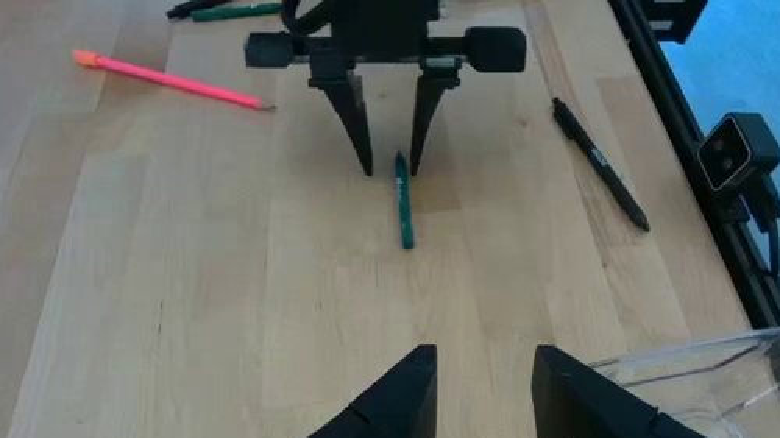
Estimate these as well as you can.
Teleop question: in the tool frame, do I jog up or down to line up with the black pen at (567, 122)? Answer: The gripper should go up.
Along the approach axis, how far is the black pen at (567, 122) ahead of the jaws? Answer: Roughly 0.352 m.
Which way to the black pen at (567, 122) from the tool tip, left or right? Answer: Right, no doubt.
